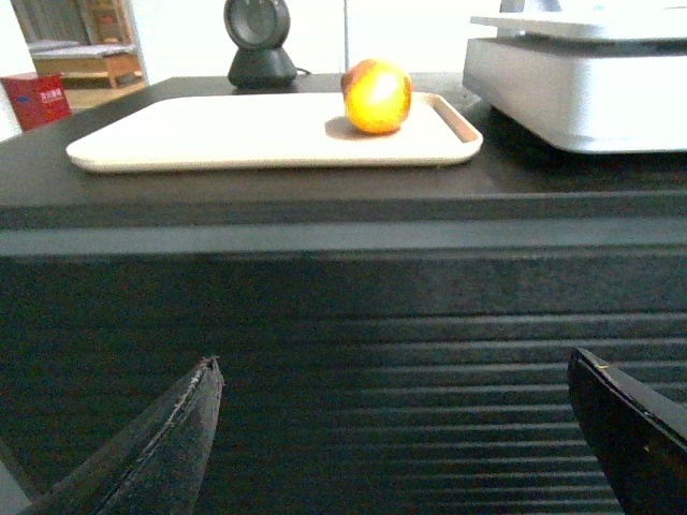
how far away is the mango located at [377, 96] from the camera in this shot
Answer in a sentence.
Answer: The camera is 346 millimeters from the mango located at [377, 96].
